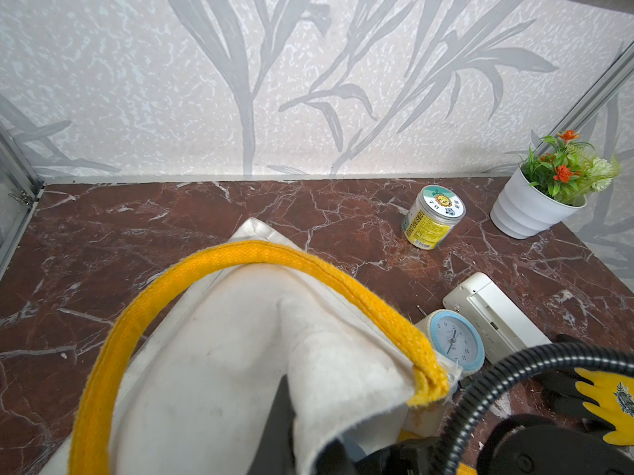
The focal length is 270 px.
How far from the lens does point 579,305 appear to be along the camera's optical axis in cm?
54.0

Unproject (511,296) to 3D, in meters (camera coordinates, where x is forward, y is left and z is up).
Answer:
(0.516, -0.359, -0.102)

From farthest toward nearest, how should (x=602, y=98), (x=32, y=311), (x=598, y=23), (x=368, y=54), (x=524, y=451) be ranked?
(x=602, y=98)
(x=598, y=23)
(x=368, y=54)
(x=32, y=311)
(x=524, y=451)

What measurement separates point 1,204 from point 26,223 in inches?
2.72

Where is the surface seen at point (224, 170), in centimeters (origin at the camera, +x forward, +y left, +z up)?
(55.9, 19.9, 13.4)

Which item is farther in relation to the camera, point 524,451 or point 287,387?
point 524,451

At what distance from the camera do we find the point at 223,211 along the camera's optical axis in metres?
0.481

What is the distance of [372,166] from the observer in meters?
0.671

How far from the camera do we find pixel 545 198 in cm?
52.5

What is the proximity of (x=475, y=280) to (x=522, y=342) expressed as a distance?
92 mm

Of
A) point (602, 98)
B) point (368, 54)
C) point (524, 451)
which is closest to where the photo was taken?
point (524, 451)

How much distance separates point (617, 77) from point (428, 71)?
47.1cm

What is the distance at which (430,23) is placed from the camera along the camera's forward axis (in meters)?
0.468

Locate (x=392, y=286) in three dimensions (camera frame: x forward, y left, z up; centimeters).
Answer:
(46.7, -12.7, -7.9)

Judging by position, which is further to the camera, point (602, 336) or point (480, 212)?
point (480, 212)

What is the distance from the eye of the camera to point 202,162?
53.2 cm

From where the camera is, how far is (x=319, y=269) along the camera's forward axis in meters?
0.112

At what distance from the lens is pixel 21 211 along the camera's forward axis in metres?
0.435

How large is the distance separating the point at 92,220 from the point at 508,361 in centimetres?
54.0

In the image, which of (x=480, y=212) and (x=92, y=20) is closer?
(x=92, y=20)

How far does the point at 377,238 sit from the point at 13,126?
2.071 feet

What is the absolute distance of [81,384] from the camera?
11.37 inches

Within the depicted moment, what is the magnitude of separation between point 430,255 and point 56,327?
589mm
